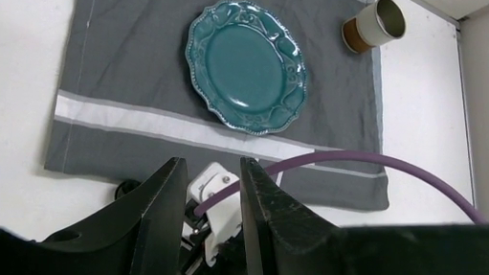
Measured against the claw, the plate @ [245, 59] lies right.
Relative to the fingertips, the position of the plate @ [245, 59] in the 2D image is higher.
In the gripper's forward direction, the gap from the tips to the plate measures 34 cm.
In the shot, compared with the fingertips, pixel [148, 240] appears lower.
